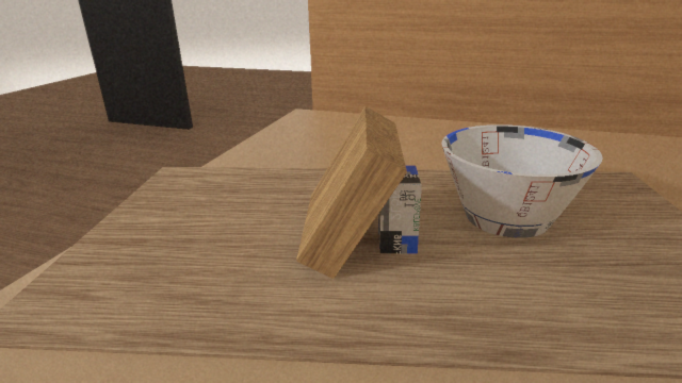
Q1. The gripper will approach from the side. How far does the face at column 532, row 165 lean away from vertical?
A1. about 22°

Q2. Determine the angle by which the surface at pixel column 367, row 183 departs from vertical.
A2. about 0°

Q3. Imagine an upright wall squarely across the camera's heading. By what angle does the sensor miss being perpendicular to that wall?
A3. about 65°

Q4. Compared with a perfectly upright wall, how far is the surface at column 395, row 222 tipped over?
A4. about 0°

